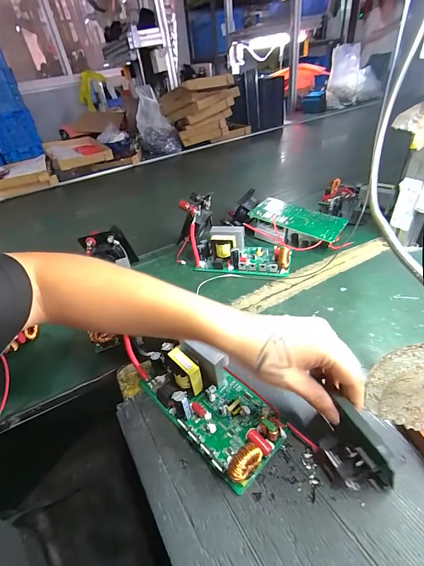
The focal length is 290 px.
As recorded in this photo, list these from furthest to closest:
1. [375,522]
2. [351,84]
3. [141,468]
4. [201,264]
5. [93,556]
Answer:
[351,84], [201,264], [93,556], [141,468], [375,522]

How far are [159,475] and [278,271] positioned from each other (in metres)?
0.382

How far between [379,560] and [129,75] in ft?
9.240

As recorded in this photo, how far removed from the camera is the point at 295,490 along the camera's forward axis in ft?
0.910

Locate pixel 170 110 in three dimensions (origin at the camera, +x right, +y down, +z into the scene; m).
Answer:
(-0.190, -0.782, 1.344)

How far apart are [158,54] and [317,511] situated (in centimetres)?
175.0

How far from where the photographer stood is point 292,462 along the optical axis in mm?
296

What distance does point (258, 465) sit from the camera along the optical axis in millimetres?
291

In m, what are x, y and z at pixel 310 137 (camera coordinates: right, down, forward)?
(0.459, -0.675, 1.370)

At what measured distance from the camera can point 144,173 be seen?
1.352 metres

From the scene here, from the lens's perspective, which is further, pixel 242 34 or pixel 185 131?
pixel 242 34

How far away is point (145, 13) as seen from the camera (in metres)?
1.421

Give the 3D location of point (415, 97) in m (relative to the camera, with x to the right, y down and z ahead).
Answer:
(0.296, -0.268, 0.431)

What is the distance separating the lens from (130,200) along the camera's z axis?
4.415 feet

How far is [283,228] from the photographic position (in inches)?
24.33

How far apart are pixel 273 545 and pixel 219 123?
147.8 centimetres

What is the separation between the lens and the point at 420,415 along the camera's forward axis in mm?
279

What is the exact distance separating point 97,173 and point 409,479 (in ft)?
4.589

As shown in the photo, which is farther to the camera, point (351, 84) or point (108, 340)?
point (351, 84)

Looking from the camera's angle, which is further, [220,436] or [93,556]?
[93,556]

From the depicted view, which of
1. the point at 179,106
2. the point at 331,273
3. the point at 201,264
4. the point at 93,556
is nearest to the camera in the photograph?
the point at 93,556

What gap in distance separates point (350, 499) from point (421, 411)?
11.0 cm

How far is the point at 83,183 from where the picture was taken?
1.285m
